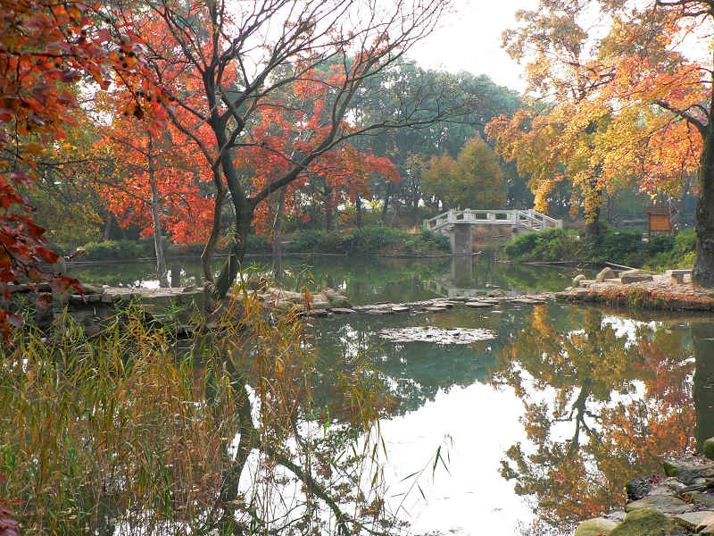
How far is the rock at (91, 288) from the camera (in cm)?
760.7
